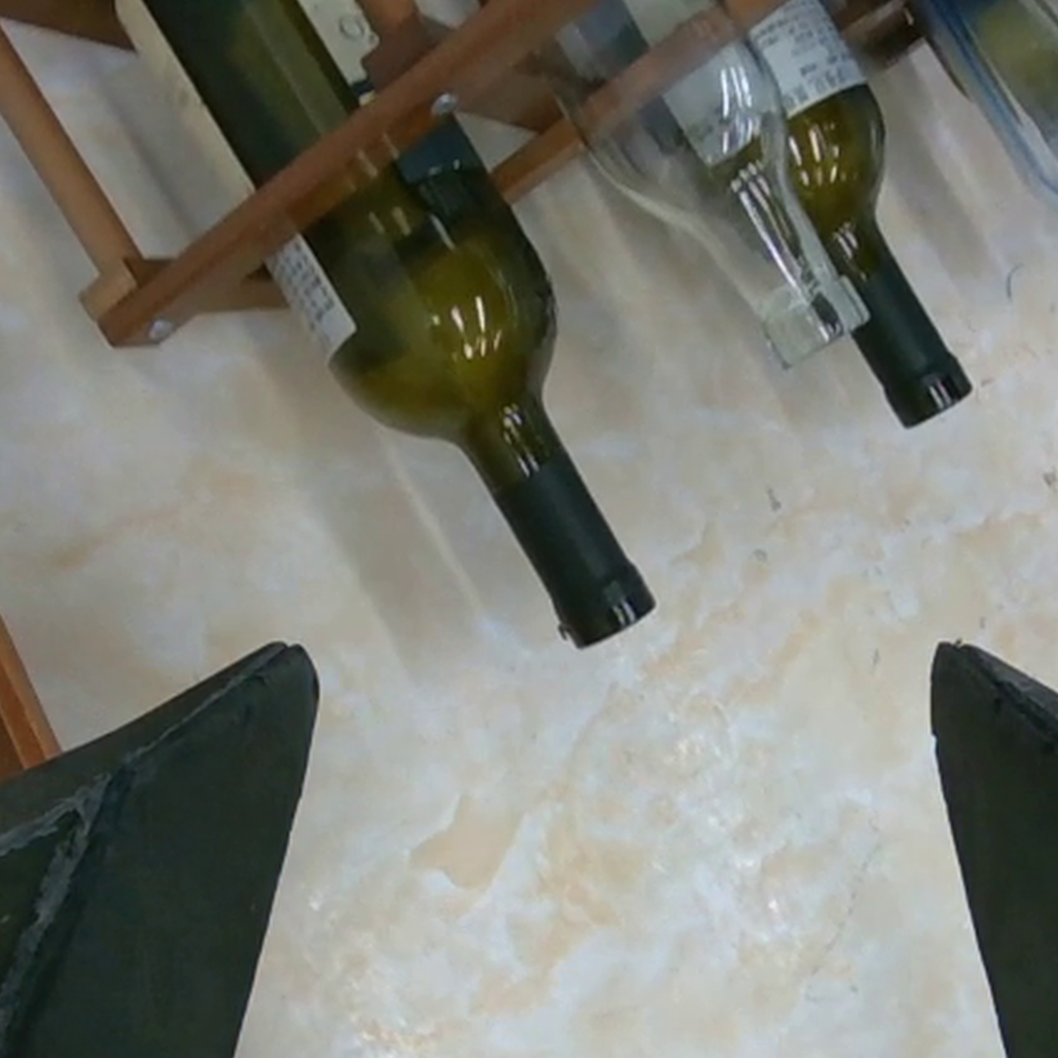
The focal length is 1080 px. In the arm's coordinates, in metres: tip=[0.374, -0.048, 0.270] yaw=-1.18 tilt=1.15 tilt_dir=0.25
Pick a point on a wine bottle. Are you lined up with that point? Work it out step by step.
Wine bottle: at (410, 278)
Spot straight below the gripper: (397, 759)
Error right in the picture ≈ -0.017 m
Error up in the picture ≈ 0.130 m
Picture right, in the arm's axes = (cos(yaw), sin(yaw)) = (cos(-1.18), sin(-1.18)) = (0.381, -0.925)
Picture up, in the arm's axes = (-sin(yaw), cos(yaw)) = (0.925, 0.381)
Move = error right × picture right + error up × picture up = -0.017 × (0.381, -0.925) + 0.130 × (0.925, 0.381) = (0.114, 0.065) m
Goal = tip + move = (0.374, -0.048) + (0.114, 0.065) = (0.488, 0.017) m
Distance to move = √(0.114² + 0.065²) = 0.131 m
Lined up (within 0.02 m)? 0.131 ≥ 0.02, so no
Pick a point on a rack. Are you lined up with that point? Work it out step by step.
Rack: at (447, 68)
Spot straight below the gripper: (397, 759)
Error right in the picture ≈ -0.018 m (as if seen from straight overhead; perspective puts the point's pixel right of the landing spot)
Error up in the picture ≈ 0.154 m
Picture right, in the arm's axes = (cos(yaw), sin(yaw)) = (cos(-1.18), sin(-1.18)) = (0.381, -0.925)
Picture up, in the arm's axes = (-sin(yaw), cos(yaw)) = (0.925, 0.381)
Move = error right × picture right + error up × picture up = -0.018 × (0.381, -0.925) + 0.154 × (0.925, 0.381) = (0.136, 0.075) m
Goal = tip + move = (0.374, -0.048) + (0.136, 0.075) = (0.510, 0.027) m
Distance to move = √(0.136² + 0.075²) = 0.155 m
Lined up (within 0.02 m)? 0.155 ≥ 0.02, so no
